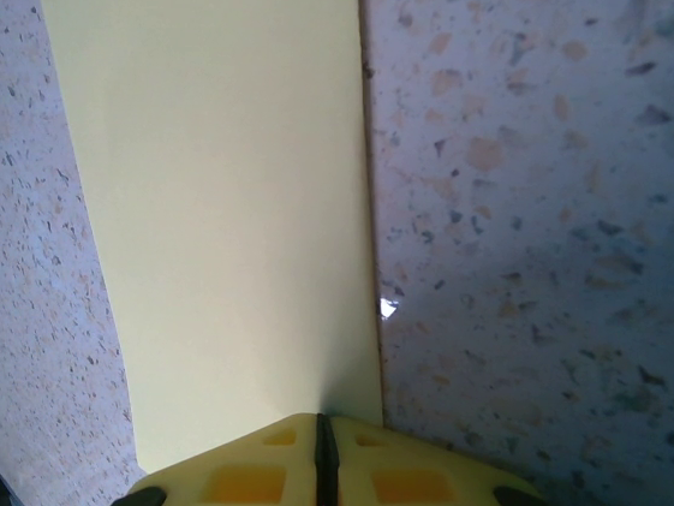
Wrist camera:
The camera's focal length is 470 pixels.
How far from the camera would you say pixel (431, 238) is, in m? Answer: 0.067m
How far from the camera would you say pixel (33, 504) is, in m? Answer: 0.298m
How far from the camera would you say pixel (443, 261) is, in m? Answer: 0.067m
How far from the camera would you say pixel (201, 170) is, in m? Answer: 0.094m
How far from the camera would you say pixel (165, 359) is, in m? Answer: 0.126m
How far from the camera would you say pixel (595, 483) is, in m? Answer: 0.062m
